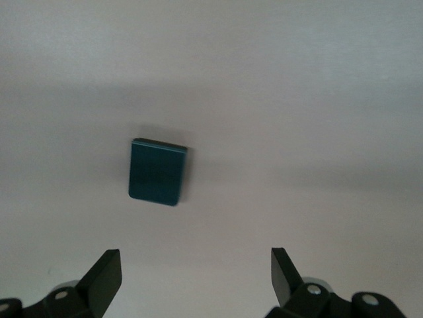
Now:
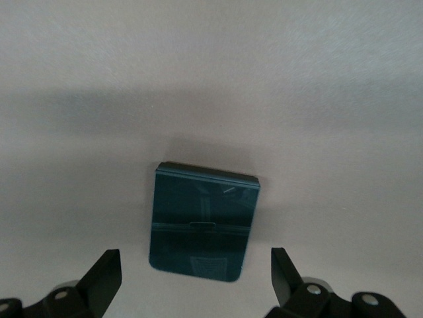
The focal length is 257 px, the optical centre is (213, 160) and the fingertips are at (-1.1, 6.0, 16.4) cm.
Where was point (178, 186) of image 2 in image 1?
[144, 151]
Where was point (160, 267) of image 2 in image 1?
[134, 195]
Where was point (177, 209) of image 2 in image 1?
[144, 164]
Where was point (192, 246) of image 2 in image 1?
[152, 183]
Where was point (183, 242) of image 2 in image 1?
[147, 181]
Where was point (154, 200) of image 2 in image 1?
[131, 159]
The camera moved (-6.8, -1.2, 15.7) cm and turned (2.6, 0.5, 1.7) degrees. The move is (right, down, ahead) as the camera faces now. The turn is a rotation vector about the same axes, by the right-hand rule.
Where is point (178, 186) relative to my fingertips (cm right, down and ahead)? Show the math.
In image 1: (144, 151)
Lens distortion: small
With the camera's turn undone = (144, 151) rotated by (-2.6, -0.5, -1.7) degrees = (142, 165)
Disparity in x = 142 - 178 = -36 px
Pixels from centre = 142 - 213 = -71 px
Depth = (focal length × move right - pixels from centre × move ahead) / disparity = (257 × (-6.8) - (-71) × 15.7) / (-36) = (-1747.6 - (-1114.7)) / (-36) = -632.9 / (-36) = 17.6 cm
Right of the camera = (x - centre x) × depth / focal length = (178 - 213) × 17.6 / 257 = -2.4 cm
Down from the camera = (y - centre y) × depth / focal length = (186 - 160) × 17.6 / 257 = 1.8 cm
From the fingertips = (right, down, depth) - fingertips = (-2.4, 1.8, 17.6) - (-1.1, 6.0, 16.4) = (-1.3, -4.2, 1.2) cm
Would the fingertips close on that exact spot? no
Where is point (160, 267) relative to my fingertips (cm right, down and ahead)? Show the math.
In image 1: (134, 195)
Lens distortion: small
With the camera's turn undone = (134, 195) rotated by (-2.6, -0.5, -1.7) degrees = (132, 209)
Disparity in y = 209 - 267 = -58 px
Pixels from centre = 209 - 160 = 49 px
Depth = (focal length × move down - pixels from centre × move ahead) / disparity = (257 × (-1.2) - 49 × 15.7) / (-58) = (-308.4 - 769.3) / (-58) = -1077.7 / (-58) = 18.6 cm
Right of the camera ≈ -3.9 cm
Down from the camera ≈ 7.9 cm
From the fingertips = (right, down, depth) - fingertips = (-3.9, 7.9, 18.6) - (-1.1, 6.0, 16.4) = (-2.8, 1.9, 2.2) cm
Would the fingertips close on that exact spot? no
